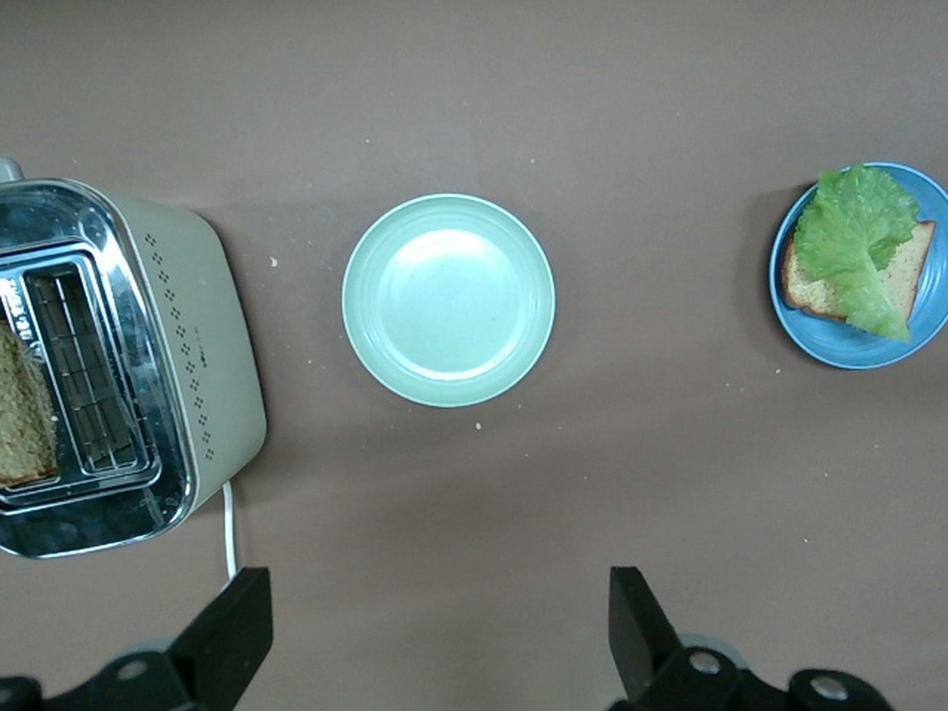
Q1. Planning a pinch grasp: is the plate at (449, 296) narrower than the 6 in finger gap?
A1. No

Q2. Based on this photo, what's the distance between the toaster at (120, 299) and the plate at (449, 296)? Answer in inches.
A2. Approximately 10.9 in

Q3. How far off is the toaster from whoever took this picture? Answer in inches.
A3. Approximately 14.5 in

